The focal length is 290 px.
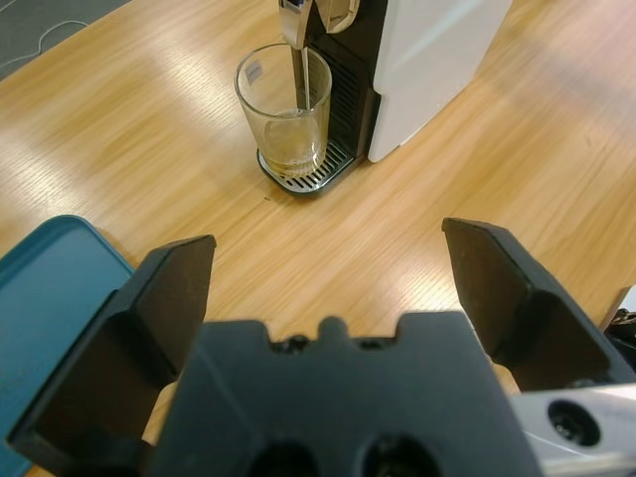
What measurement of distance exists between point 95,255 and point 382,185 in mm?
297

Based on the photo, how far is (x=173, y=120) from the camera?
340 mm

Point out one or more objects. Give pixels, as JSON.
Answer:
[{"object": "glass", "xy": [288, 113]}]

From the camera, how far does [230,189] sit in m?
0.315

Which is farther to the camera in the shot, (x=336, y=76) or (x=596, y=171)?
(x=596, y=171)

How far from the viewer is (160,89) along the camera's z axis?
0.353 m

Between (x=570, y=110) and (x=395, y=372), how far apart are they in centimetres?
46.9

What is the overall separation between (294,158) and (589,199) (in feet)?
1.067

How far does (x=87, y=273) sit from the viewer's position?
0.281 m

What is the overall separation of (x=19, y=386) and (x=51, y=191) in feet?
0.638

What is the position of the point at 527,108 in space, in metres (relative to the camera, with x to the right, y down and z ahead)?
(0.247, -0.181, 0.356)

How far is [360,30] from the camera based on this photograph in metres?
0.184

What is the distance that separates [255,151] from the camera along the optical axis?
329mm

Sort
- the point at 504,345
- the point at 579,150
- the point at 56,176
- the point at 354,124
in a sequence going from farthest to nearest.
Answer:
the point at 579,150, the point at 56,176, the point at 354,124, the point at 504,345

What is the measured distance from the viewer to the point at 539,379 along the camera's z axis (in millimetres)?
75

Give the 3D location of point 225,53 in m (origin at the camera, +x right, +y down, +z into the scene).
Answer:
(-0.126, -0.259, 0.372)

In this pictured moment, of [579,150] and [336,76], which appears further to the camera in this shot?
[579,150]

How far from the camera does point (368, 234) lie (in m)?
0.303
